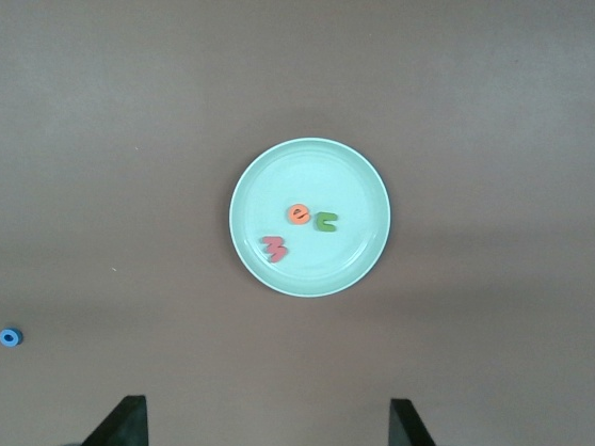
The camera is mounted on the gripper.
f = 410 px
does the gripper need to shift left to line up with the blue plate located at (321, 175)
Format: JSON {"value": false}
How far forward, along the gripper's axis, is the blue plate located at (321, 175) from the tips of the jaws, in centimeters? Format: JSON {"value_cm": 36.7}
